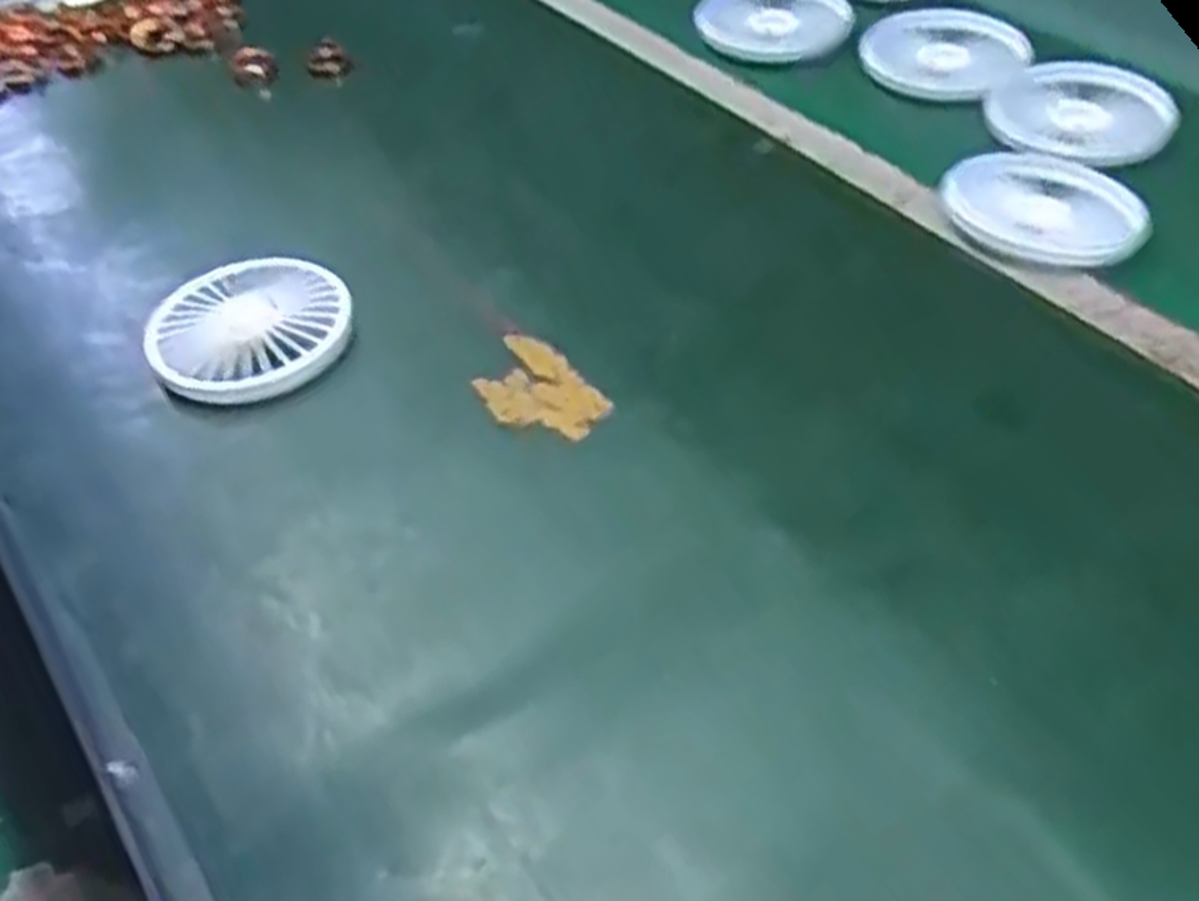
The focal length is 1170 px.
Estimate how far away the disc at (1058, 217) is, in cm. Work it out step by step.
Edges: (939, 184), (1147, 240)
Physical span ≈ 10.2 cm
Span in the image = √((1147 − 939)² + (240 − 184)²) = 215 px
Distance from the camera = focal length × physical span / span in the image = 1170 × 10.2 / 215 = 55.5 cm
